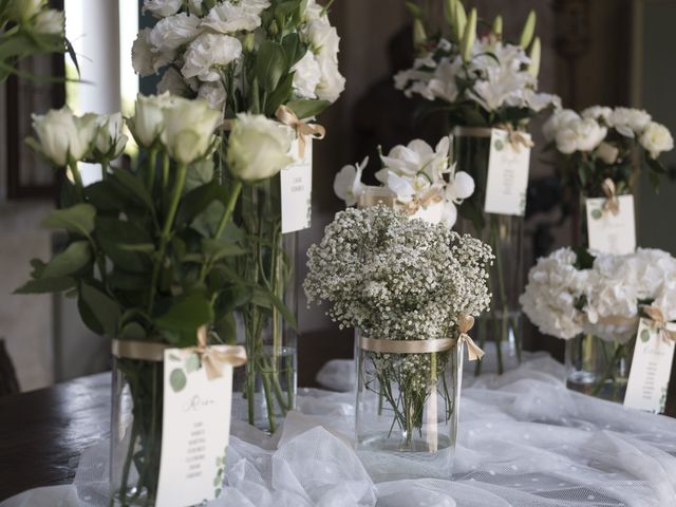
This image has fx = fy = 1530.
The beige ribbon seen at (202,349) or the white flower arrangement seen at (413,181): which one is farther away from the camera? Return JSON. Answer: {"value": "white flower arrangement"}
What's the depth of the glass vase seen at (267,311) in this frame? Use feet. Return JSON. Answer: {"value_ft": 6}
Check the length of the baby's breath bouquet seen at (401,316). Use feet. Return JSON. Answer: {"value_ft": 1}
